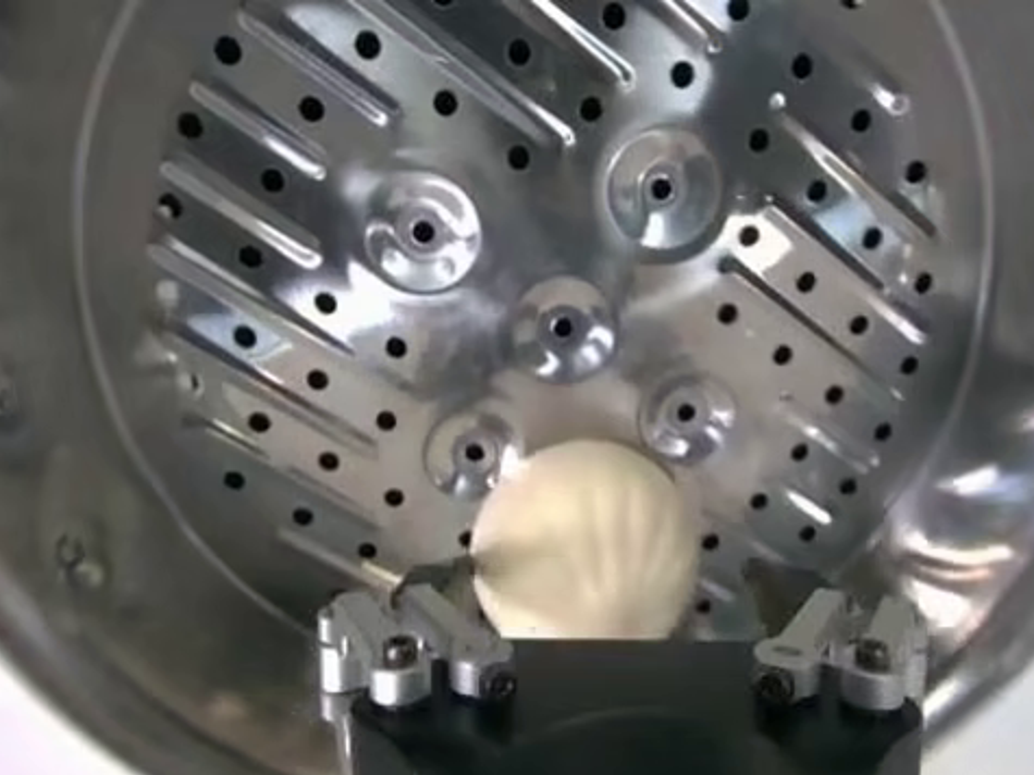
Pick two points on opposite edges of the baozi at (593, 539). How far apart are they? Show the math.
Real size ≈ 7.8 cm
Edges: (475, 539), (699, 539)
Apparent size = 699 - 475 = 224 px
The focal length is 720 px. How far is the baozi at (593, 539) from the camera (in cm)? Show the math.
Depth = focal length × real size / apparent size = 720 × 7.8 / 224 = 25.1 cm
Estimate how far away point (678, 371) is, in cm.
23.8
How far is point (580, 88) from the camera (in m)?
0.204
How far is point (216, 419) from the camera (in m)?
0.224
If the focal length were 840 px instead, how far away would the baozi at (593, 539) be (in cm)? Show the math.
Depth = focal length × real size / apparent size = 840 × 7.8 / 224 = 29.2 cm
